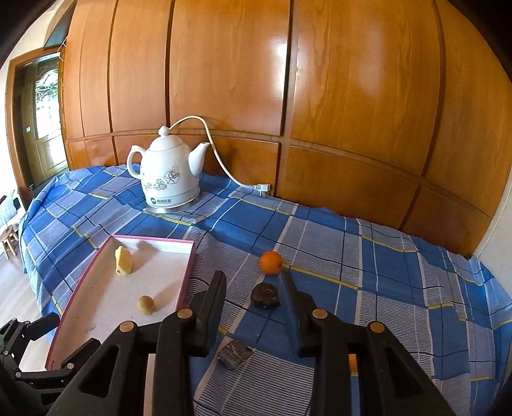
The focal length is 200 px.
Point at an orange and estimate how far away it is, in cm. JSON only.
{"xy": [270, 262], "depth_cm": 30.5}
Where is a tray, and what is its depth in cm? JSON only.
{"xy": [187, 269], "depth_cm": 27.6}
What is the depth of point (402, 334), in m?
0.214
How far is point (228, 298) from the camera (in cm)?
27.8
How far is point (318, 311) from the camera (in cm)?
7.7
